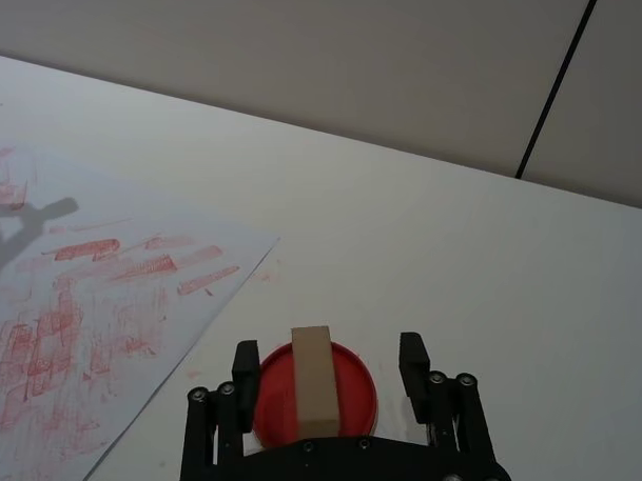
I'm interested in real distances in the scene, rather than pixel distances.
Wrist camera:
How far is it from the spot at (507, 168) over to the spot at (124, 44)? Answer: approximately 0.39 m
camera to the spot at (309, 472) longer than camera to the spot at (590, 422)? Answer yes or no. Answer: no
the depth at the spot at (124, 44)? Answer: approximately 0.42 m
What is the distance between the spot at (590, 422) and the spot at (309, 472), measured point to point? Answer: approximately 0.18 m
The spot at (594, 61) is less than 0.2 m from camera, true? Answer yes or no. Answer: no
